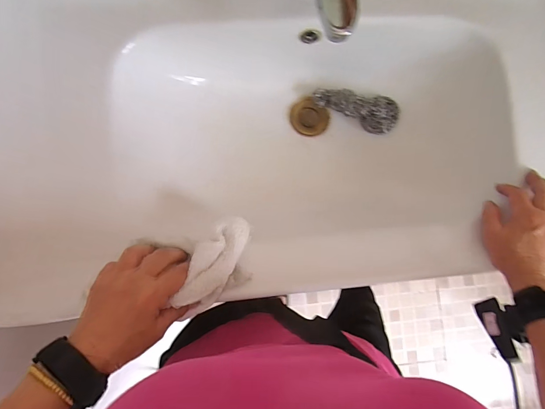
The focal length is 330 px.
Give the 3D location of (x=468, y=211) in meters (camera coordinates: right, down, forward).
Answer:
(0.268, 0.009, 0.424)

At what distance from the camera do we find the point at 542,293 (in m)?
0.323

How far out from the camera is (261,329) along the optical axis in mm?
395

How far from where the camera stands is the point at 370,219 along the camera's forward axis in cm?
47.4

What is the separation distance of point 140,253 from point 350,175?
0.322 metres

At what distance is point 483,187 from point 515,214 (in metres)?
0.067

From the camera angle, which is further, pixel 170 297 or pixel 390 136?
pixel 390 136

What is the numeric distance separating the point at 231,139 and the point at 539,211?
0.429 metres

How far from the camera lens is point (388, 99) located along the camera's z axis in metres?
0.515

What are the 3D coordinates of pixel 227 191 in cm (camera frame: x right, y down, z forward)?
(-6.4, -2.0, 49.4)

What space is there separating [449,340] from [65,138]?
1.295 metres

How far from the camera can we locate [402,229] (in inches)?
17.74

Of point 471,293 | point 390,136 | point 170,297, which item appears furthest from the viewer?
point 471,293

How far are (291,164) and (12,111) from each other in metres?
0.351

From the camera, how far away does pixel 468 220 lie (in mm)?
418

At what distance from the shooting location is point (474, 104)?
45.4 cm

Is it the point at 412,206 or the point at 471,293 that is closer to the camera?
the point at 412,206

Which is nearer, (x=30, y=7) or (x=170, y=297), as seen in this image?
(x=170, y=297)

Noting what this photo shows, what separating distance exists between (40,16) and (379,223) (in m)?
0.497

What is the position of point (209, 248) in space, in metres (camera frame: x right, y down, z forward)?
(-0.069, 0.049, 0.375)

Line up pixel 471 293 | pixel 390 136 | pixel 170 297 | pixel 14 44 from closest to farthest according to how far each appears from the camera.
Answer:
pixel 170 297 → pixel 14 44 → pixel 390 136 → pixel 471 293

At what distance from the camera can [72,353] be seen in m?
0.298

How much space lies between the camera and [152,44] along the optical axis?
440mm
